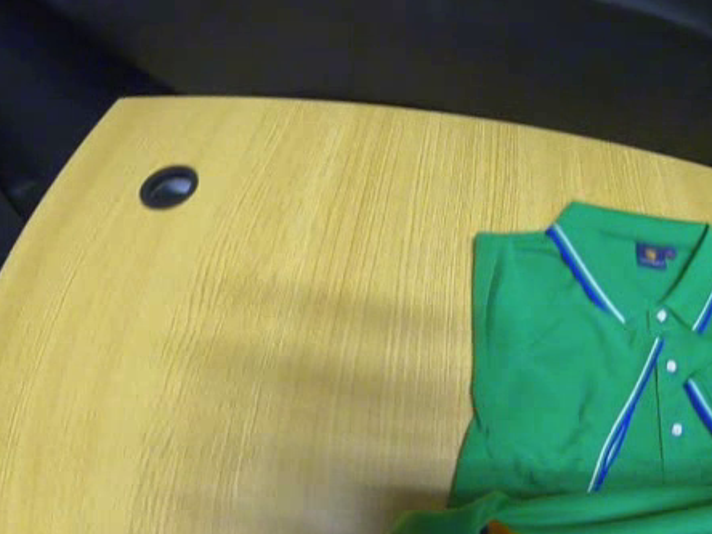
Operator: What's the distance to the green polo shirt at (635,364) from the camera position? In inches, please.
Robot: That's 13.4 inches.
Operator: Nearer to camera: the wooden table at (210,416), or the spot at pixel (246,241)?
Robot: The nearer one is the wooden table at (210,416).
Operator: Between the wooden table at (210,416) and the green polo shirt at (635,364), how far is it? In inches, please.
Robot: It comes to 12.6 inches.
